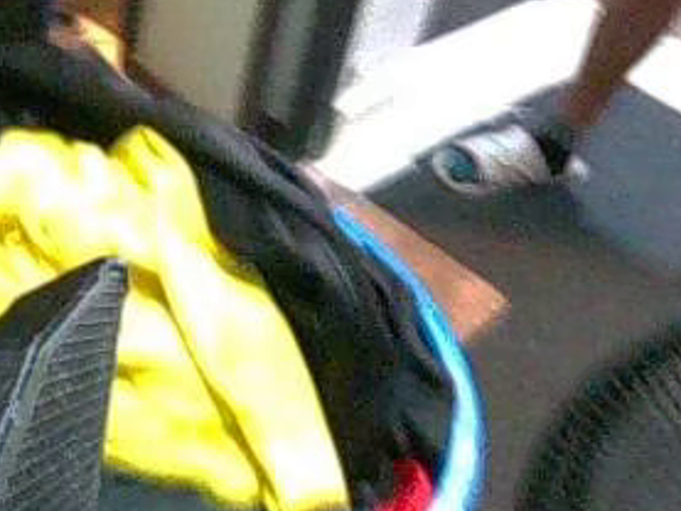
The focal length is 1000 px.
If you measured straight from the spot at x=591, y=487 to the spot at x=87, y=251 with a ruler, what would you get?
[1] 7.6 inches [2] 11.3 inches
2

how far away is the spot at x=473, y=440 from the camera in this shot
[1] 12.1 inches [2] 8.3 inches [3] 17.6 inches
3

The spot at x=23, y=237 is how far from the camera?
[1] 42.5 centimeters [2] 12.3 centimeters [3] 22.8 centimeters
1

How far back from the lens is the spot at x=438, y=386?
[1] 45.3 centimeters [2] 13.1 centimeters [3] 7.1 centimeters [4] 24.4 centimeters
1

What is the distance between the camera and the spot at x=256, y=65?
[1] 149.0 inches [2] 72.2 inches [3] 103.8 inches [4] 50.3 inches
4

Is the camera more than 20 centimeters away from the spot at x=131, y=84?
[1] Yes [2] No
1

